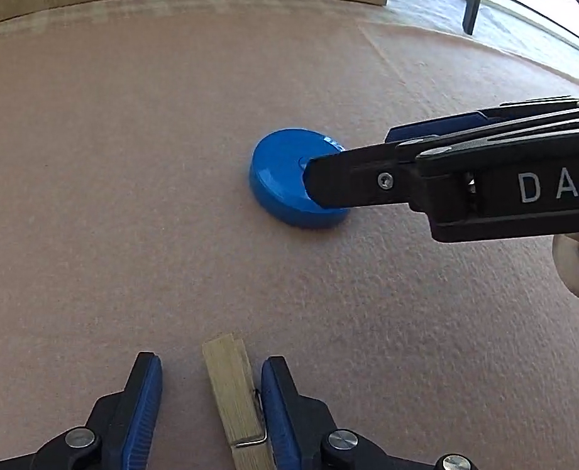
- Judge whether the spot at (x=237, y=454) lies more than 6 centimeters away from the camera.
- yes
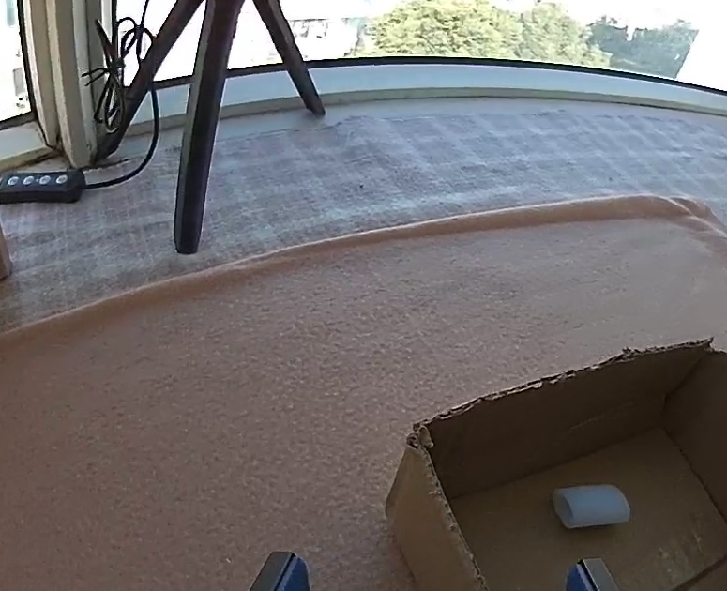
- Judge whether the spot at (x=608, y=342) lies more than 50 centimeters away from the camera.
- no
